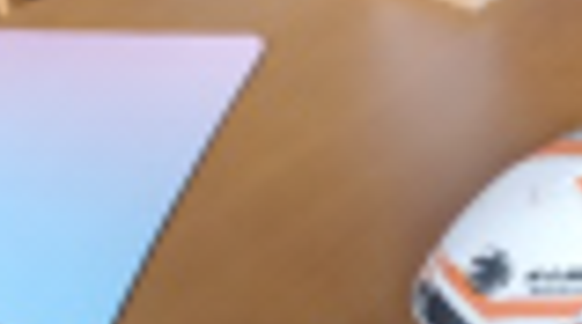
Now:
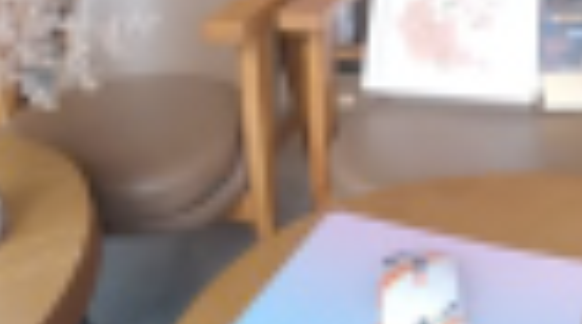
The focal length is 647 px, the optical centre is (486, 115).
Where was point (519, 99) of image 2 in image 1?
out of view
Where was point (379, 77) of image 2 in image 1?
out of view
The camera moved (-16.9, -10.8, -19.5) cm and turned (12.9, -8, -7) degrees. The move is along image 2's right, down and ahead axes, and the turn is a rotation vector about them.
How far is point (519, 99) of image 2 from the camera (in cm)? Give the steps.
Same point in image 1: out of view, so can't triangulate
Estimated depth ≈ 107.4 cm
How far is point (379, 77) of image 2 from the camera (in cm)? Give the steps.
Same point in image 1: out of view, so can't triangulate
Estimated depth ≈ 106.9 cm
